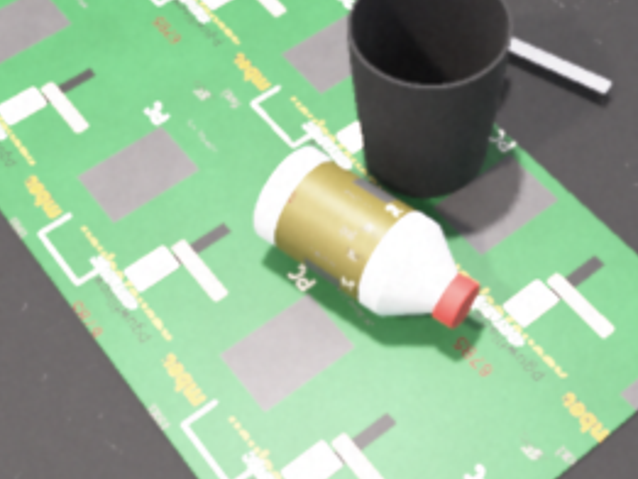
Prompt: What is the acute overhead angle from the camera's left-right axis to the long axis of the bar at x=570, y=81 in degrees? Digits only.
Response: 34

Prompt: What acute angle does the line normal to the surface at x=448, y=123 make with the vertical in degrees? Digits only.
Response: 87

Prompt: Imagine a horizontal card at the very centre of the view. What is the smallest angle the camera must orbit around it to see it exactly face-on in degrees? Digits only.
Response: 32

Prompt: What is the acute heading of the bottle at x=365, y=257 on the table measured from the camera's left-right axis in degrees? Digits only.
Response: 38

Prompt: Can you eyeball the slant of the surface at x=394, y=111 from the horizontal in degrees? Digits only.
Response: 88

